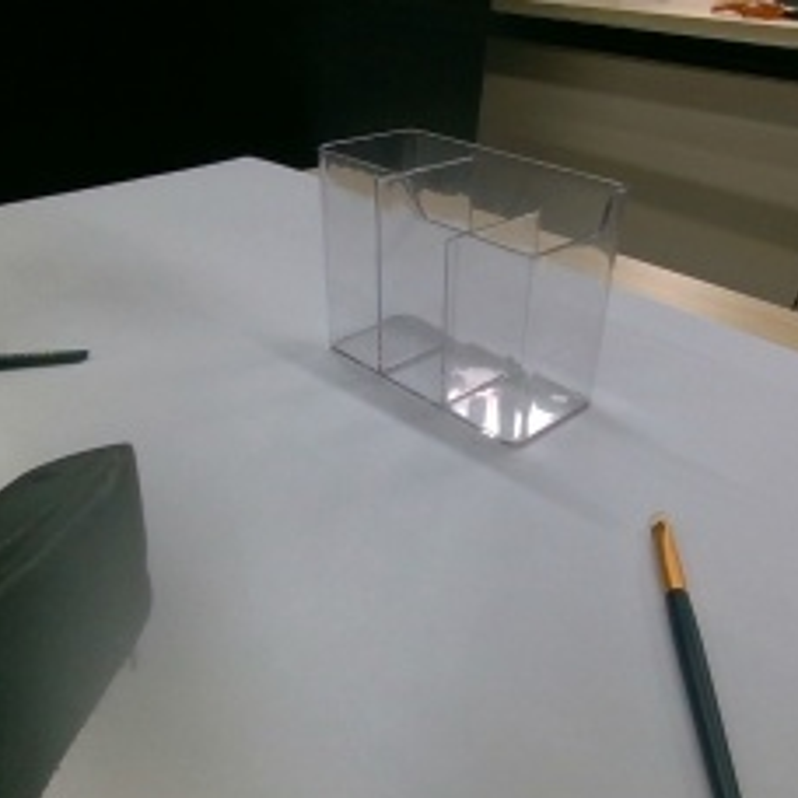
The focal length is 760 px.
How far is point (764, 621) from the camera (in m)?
0.239
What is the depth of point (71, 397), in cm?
33.6
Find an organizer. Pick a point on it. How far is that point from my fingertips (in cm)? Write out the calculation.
Where the fingertips would meet: at (502, 476), depth ≈ 11.2 cm
Organizer: at (474, 281), depth ≈ 29.2 cm
Ahead = object depth - fingertip depth = 29.2 - 11.2 = 18.0 cm
Right of the fingertips ≈ 0.4 cm
Down from the fingertips ≈ -6.1 cm
Straight-line distance = √(ahead² + right² + down²) = √(18.0² + 0.4² + (-6.1)²) = 19.0 cm
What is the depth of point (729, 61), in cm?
102.8
